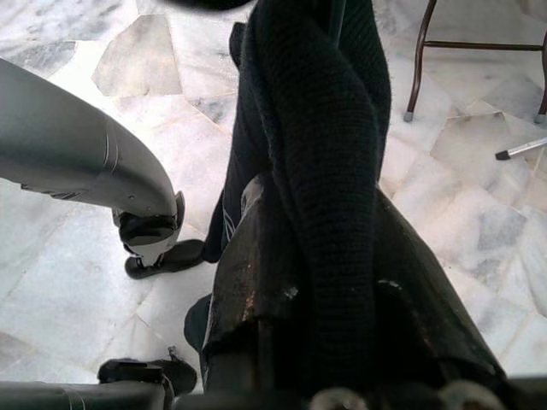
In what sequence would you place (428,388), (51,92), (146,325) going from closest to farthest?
(428,388) < (51,92) < (146,325)

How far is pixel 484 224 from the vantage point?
95.7cm

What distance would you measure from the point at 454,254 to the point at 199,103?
82.6 cm

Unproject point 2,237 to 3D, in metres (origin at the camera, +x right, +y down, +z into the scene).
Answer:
(-0.653, 0.091, 0.826)

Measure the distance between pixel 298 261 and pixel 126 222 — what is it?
0.458 m

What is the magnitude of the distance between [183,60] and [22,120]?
87.0 centimetres

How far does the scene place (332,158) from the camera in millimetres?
57

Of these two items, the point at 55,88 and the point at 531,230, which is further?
the point at 531,230

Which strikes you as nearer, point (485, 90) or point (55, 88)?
point (55, 88)

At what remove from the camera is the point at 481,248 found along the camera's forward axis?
0.930 meters

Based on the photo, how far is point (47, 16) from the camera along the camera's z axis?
1065 millimetres

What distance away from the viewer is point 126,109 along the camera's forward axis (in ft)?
3.170

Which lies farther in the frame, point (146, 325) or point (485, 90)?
point (485, 90)

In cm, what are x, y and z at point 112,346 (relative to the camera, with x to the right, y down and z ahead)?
(-35.3, 32.3, 75.0)

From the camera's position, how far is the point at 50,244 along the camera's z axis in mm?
826

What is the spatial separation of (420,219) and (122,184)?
80.9 centimetres

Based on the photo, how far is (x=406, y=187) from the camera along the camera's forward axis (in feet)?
3.192

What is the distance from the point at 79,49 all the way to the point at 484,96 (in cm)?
129.5

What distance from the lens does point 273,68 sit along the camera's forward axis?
6.3cm

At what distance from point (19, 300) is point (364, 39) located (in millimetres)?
960

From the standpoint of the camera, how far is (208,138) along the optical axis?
95.7 centimetres

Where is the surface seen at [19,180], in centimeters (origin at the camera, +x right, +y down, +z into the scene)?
(-22.2, -1.7, 29.8)

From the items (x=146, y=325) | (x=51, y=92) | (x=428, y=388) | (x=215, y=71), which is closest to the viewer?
(x=428, y=388)
